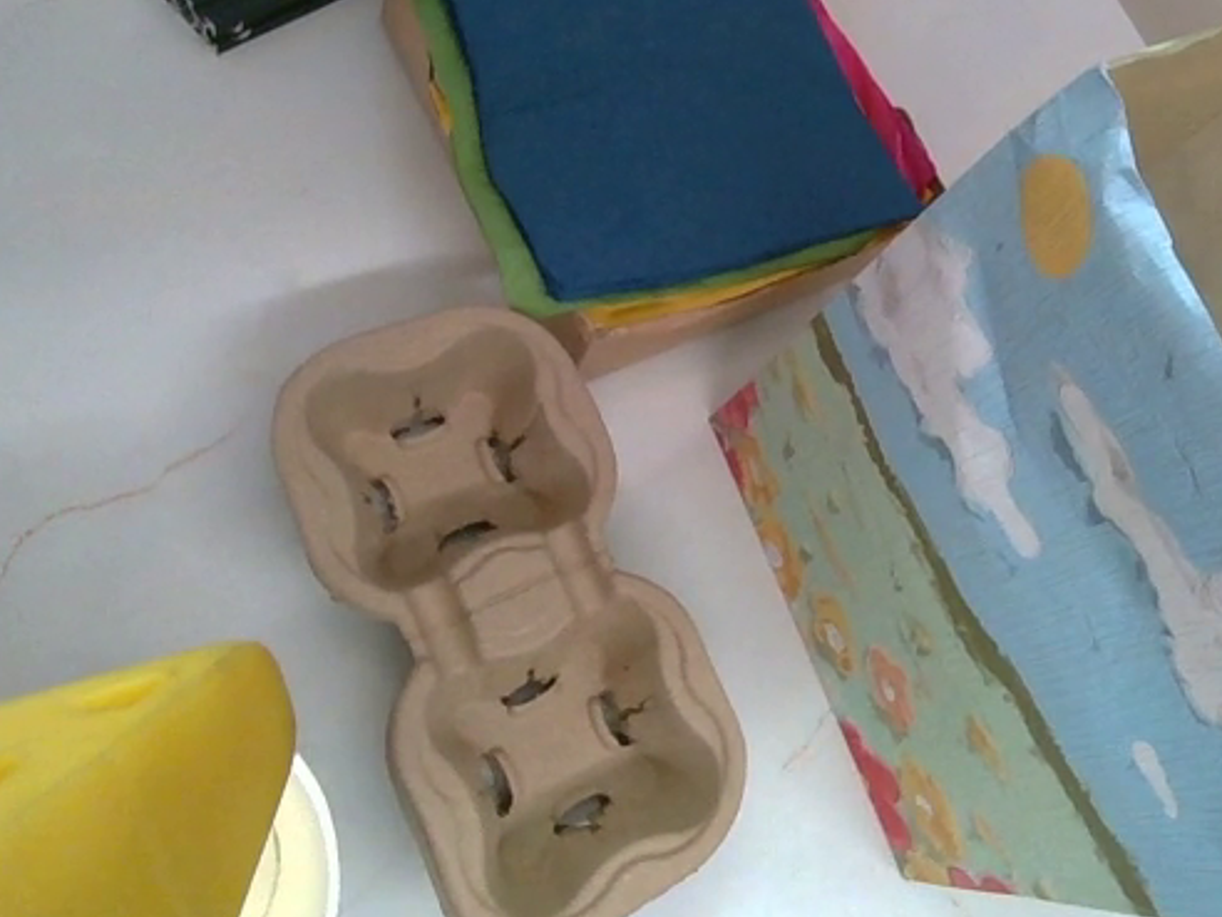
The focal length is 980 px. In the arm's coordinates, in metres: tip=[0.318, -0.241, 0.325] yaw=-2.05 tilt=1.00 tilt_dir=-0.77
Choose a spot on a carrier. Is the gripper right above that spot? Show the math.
Carrier: at (497, 602)
Spot straight below the gripper: (450, 797)
Offset right in the picture ~ 0.007 m
Offset up in the picture ~ 0.059 m
Picture right, in the arm's axes = (cos(yaw), sin(yaw)) = (cos(-2.05), sin(-2.05)) = (-0.461, -0.887)
Picture up, in the arm's axes = (-sin(yaw), cos(yaw)) = (0.887, -0.461)
Move = offset right * picture right + offset up * picture up = 0.007 * (-0.461, -0.887) + 0.059 * (0.887, -0.461) = (0.049, -0.033) m
New position = tip + move = (0.318, -0.241) + (0.049, -0.033) = (0.367, -0.274) m
Length of the move = sqrt(0.049**2 + (-0.033)**2) = 0.059 m
Lined up (within 0.02 m)? 0.059 >= 0.02, so no
